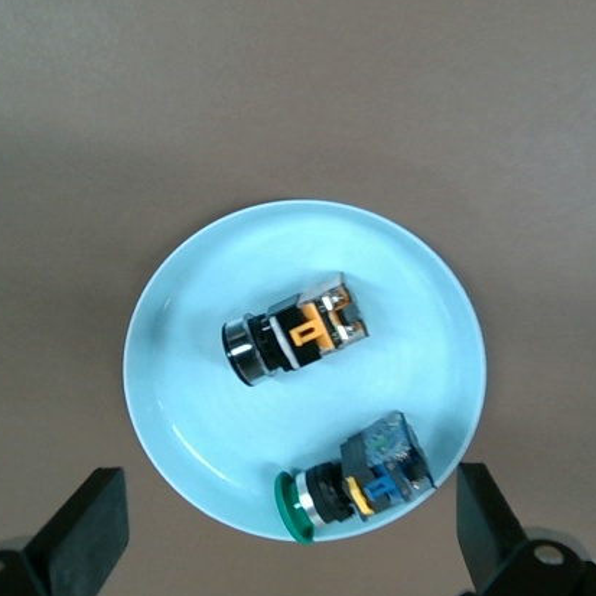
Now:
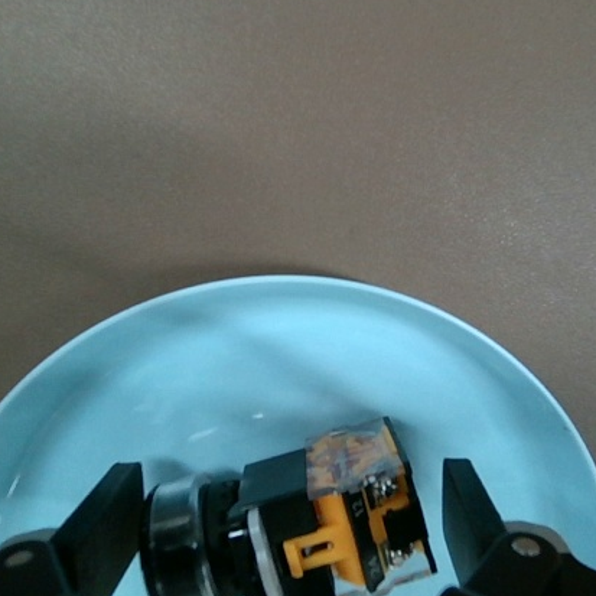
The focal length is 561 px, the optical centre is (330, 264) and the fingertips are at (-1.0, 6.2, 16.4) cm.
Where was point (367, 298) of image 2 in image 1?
[318, 207]
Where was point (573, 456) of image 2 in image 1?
[444, 277]
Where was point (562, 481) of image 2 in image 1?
[443, 292]
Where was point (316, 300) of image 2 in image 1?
[295, 214]
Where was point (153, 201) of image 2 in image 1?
[196, 177]
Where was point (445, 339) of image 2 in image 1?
[366, 224]
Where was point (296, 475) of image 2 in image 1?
[292, 301]
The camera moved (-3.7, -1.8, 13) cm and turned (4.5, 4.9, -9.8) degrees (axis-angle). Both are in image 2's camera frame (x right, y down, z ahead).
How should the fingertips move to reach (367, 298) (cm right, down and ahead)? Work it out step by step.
Same point in image 1: (318, 207)
Lens distortion: small
Without the rotation = (318, 207) rotated by (-4.5, -4.9, 9.8) degrees = (276, 246)
Shift in x = 276 − 367 = -91 px
Pixels from centre = 276 − 330 = -54 px
Depth = (focal length × move right − pixels from centre × move ahead) ÷ shift = (561 × (-3.7) − (-54) × 13) ÷ (-91) = (-2075.7 − (-702)) ÷ (-91) = -1373.7 ÷ (-91) = 15.1 cm
Right of the camera = (x − centre x) × depth ÷ focal length = (367 − 330) × 15.1 ÷ 561 = 1.0 cm
Down from the camera = (y − centre y) × depth ÷ focal length = (298 − 264) × 15.1 ÷ 561 = 0.9 cm
From the fingertips = (right, down, depth) − fingertips = (1.0, 0.9, 15.1) − (-1.0, 6.2, 16.4) = (2.0, -5.3, -1.3) cm
Would closing now pinch that exact spot? no
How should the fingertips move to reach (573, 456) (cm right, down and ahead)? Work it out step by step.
Same point in image 1: (444, 277)
Lens distortion: small
Without the rotation = (444, 277) rotated by (-4.5, -4.9, 9.8) degrees = (388, 336)
Shift in x = 388 − 573 = -185 px
Pixels from centre = 388 − 330 = 58 px
Depth = (focal length × move right − pixels from centre × move ahead) ÷ shift = (561 × (-3.7) − 58 × 13) ÷ (-185) = (-2075.7 − 754) ÷ (-185) = -2829.7 ÷ (-185) = 15.3 cm
Right of the camera = (x − centre x) × depth ÷ focal length = (573 − 330) × 15.3 ÷ 561 = 6.6 cm
Down from the camera = (y − centre y) × depth ÷ focal length = (456 − 264) × 15.3 ÷ 561 = 5.2 cm
From the fingertips = (right, down, depth) − fingertips = (6.6, 5.2, 15.3) − (-1.0, 6.2, 16.4) = (7.6, -1.0, -1.1) cm
Would closing now pinch that exact spot? no
